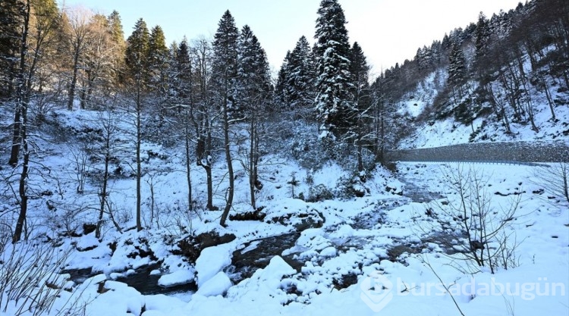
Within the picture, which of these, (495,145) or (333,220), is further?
(495,145)

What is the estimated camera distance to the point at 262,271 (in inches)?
309

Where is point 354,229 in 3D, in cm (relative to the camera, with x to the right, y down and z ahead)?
(352, 357, 1201)

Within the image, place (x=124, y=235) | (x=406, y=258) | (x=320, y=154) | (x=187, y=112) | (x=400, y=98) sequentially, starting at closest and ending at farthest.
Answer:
(x=406, y=258) < (x=124, y=235) < (x=187, y=112) < (x=320, y=154) < (x=400, y=98)

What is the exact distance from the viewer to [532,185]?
11352 millimetres

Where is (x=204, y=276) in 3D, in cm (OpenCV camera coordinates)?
(-277, 412, 830)

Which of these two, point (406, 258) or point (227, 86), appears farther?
point (227, 86)

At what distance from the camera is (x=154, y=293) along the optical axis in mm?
8102

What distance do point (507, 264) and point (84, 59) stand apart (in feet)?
120

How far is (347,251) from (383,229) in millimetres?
2893

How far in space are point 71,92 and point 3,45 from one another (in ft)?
28.6

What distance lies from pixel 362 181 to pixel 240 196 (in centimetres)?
962

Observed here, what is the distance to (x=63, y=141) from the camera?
65.3 ft

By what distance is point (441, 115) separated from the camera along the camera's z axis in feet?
144

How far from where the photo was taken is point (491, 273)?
15.7 feet

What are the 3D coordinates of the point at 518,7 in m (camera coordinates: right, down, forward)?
(54.92, -35.25, 56.22)

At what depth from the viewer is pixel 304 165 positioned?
2216 cm

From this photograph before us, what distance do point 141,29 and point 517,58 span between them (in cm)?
5237

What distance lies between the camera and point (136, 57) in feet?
75.7

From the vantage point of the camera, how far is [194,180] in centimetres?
2056

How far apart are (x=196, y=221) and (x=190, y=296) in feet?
17.7

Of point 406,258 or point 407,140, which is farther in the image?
point 407,140

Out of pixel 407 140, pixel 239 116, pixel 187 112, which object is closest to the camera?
pixel 187 112
